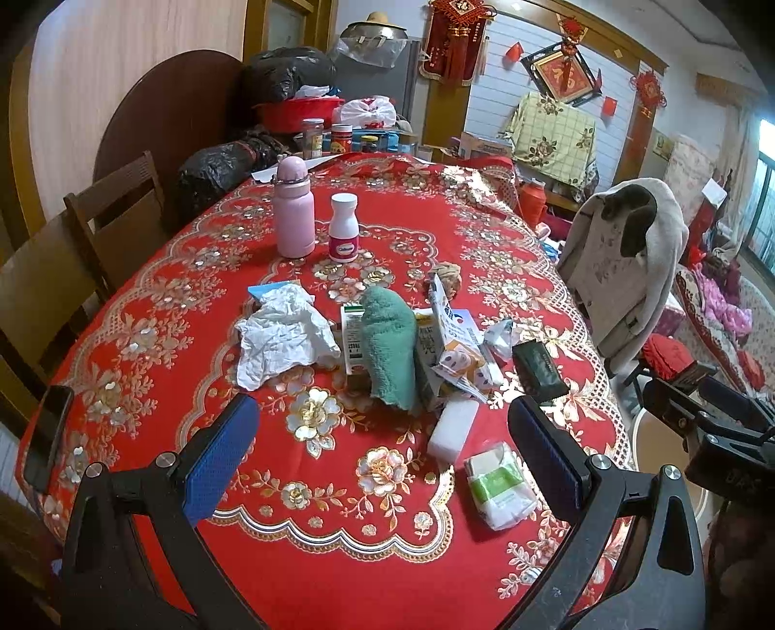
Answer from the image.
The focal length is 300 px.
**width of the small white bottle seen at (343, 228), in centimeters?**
5 centimeters

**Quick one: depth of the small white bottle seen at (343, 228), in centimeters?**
45 centimeters

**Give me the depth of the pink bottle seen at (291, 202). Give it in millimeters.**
422 millimeters

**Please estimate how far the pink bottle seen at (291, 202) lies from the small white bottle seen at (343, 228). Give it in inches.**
4 inches

